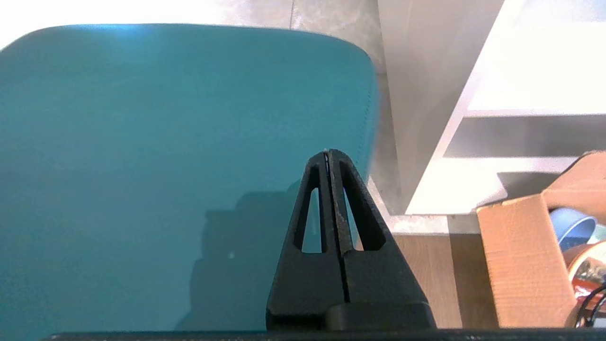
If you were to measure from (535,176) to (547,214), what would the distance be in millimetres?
193

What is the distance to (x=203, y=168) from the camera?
0.197m

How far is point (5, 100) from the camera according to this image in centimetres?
24.2

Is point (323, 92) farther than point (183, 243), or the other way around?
point (323, 92)

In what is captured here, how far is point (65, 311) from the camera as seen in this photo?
159 millimetres

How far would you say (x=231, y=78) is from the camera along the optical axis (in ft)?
0.766

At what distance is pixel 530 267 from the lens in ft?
1.828

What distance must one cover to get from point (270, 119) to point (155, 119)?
0.086 meters

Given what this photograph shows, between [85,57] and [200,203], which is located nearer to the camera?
[200,203]

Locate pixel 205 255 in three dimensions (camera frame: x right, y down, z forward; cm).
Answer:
(-5.6, 4.8, 16.9)

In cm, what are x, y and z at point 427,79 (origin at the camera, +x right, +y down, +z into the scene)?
(21.8, -16.2, 54.4)

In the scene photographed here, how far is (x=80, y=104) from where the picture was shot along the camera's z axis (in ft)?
0.769

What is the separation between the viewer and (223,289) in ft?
0.518

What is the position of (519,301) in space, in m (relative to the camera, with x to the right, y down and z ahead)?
(0.389, 0.241, 0.545)

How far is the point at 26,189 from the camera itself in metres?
0.199

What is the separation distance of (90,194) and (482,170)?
807 mm

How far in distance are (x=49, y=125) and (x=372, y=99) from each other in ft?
0.800

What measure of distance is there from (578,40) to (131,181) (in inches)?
24.33

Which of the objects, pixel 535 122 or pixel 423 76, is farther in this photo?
pixel 535 122

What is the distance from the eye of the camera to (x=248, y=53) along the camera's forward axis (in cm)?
24.5

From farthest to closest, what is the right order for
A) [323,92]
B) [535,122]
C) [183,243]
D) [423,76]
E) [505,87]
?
[535,122]
[423,76]
[505,87]
[323,92]
[183,243]

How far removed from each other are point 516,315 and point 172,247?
62.6 centimetres

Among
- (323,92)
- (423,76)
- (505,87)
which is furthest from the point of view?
(423,76)
